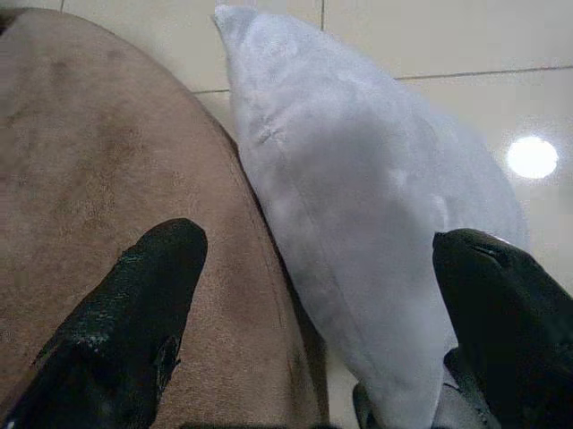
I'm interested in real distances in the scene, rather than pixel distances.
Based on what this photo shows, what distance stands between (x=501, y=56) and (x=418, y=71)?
0.382 feet

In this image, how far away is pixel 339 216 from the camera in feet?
0.573

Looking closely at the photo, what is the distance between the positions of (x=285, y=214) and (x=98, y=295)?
0.128 meters

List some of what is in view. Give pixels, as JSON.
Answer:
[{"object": "brown fabric sofa", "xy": [107, 179]}]

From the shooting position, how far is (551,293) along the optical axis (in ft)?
0.228

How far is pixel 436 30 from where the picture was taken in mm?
572

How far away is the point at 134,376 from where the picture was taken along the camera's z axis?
0.064 meters

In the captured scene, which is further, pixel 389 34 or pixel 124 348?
pixel 389 34

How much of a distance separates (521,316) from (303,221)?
120 millimetres

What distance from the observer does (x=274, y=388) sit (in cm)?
19.0

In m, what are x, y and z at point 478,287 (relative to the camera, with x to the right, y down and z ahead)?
(0.042, 0.016, 0.081)

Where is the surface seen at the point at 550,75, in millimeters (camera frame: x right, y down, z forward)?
(367, -193, 518)

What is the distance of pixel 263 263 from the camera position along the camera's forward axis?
0.203 m

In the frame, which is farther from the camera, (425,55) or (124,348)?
(425,55)

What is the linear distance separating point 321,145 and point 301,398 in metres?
0.129

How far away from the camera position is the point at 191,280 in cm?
9.3

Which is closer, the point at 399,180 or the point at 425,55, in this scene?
the point at 399,180

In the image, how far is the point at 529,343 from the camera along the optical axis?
6.6 cm
